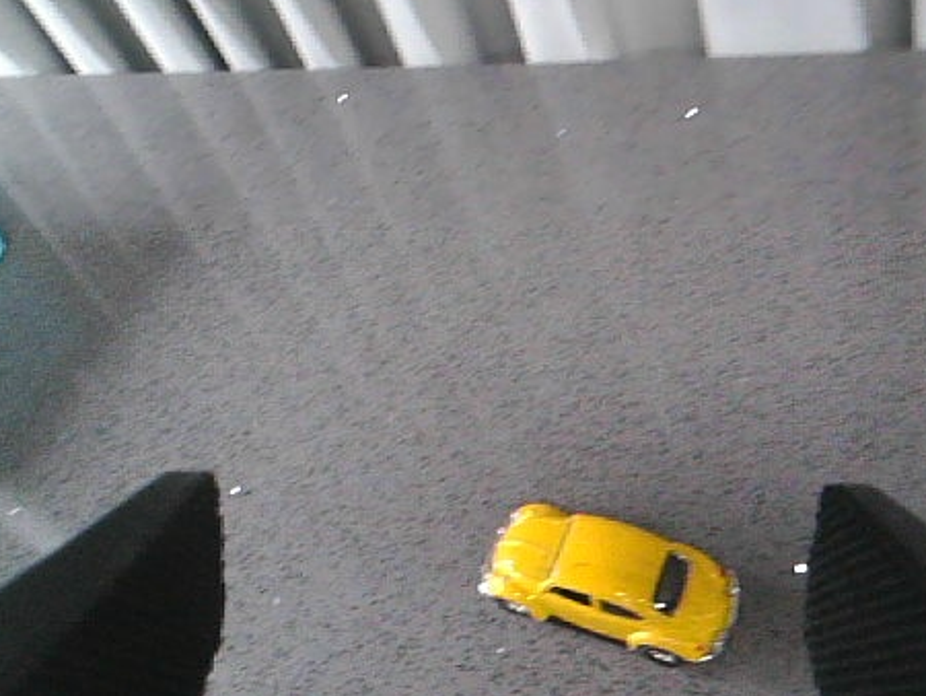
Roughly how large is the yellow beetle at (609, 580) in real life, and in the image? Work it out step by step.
Physical size ≈ 10.8 cm
Edge pixels: (497, 542), (732, 623)
Size in pixels = √((732 − 497)² + (623 − 542)²) = 249 px
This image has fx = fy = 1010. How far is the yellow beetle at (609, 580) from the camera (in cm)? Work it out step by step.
Depth = focal length × physical size ÷ size in pixels = 1010 × 10.8 ÷ 249 = 43.8 cm
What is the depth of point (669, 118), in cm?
66.6
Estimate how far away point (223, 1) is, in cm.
80.3
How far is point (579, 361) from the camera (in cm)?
54.7
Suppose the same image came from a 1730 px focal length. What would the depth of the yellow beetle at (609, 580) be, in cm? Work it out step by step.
Depth = focal length × physical size ÷ size in pixels = 1730 × 10.8 ÷ 249 = 75.0 cm
